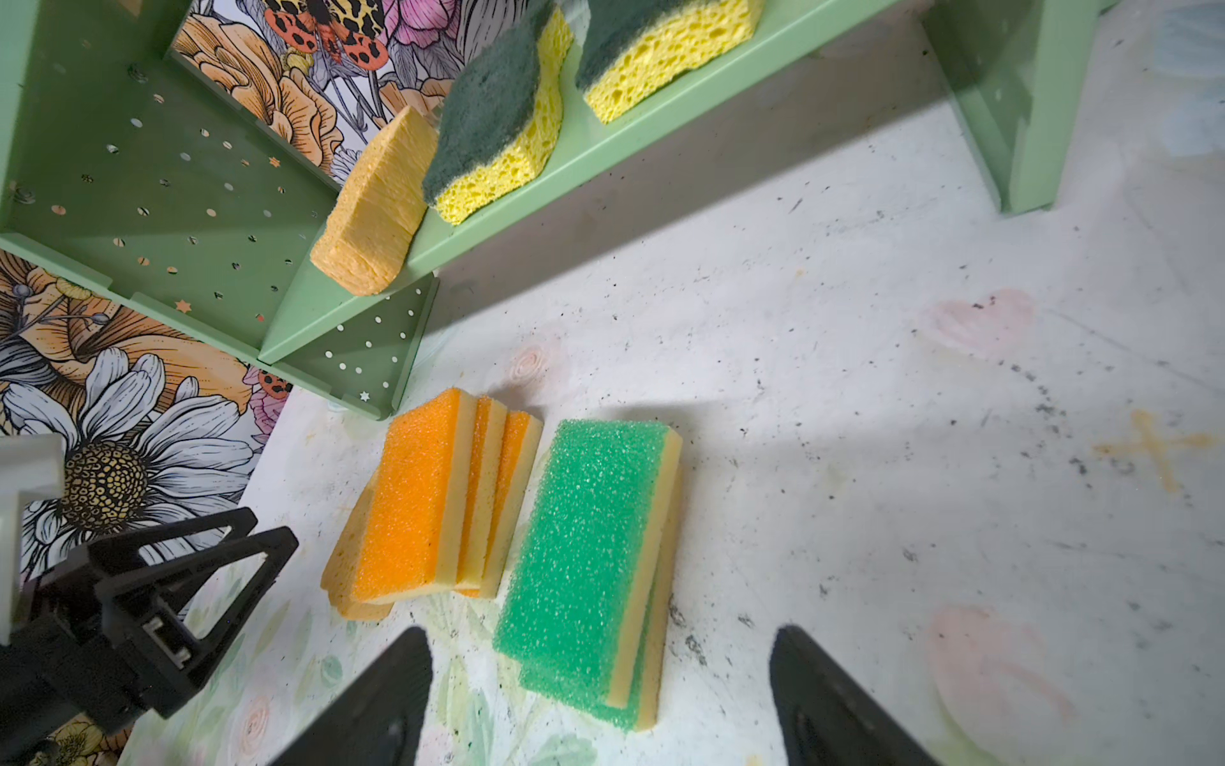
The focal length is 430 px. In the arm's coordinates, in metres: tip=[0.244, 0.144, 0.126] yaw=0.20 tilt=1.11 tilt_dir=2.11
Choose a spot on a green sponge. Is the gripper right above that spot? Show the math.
Green sponge: at (584, 572)
Where the gripper would land: (757, 663)
Gap right in the picture ≈ -0.058 m
Gap up in the picture ≈ 0.034 m
Picture right, in the arm's axes = (cos(yaw), sin(yaw)) = (cos(0.20), sin(0.20)) = (0.980, 0.199)
Picture up, in the arm's axes = (-sin(yaw), cos(yaw)) = (-0.199, 0.980)
Move = gap right * picture right + gap up * picture up = -0.058 * (0.980, 0.199) + 0.034 * (-0.199, 0.980) = (-0.064, 0.022) m
Target = tip + move = (0.244, 0.144) + (-0.064, 0.022) = (0.180, 0.166) m
Length of the move = sqrt((-0.064)^2 + 0.022^2) = 0.068 m
Lined up (within 0.02 m)? 0.068 >= 0.02, so no
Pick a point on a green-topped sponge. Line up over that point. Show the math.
Green-topped sponge: at (499, 129)
Where the gripper would land: (757, 663)
Gap right in the picture ≈ -0.029 m
Gap up in the picture ≈ 0.183 m
Picture right, in the arm's axes = (cos(yaw), sin(yaw)) = (cos(0.20), sin(0.20)) = (0.980, 0.199)
Picture up, in the arm's axes = (-sin(yaw), cos(yaw)) = (-0.199, 0.980)
Move = gap right * picture right + gap up * picture up = -0.029 * (0.980, 0.199) + 0.183 * (-0.199, 0.980) = (-0.065, 0.174) m
Target = tip + move = (0.244, 0.144) + (-0.065, 0.174) = (0.179, 0.318) m
Length of the move = sqrt((-0.065)^2 + 0.174^2) = 0.186 m
Lined up before the move (within 0.02 m)? 0.186 >= 0.02, so no
